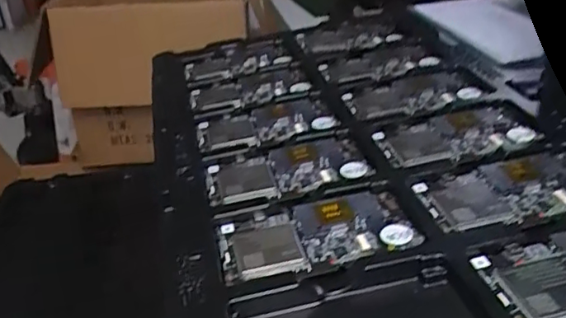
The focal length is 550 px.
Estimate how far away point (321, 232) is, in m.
0.363
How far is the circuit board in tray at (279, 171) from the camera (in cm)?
44.2
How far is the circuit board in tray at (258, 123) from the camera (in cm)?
51.8
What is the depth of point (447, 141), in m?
0.456
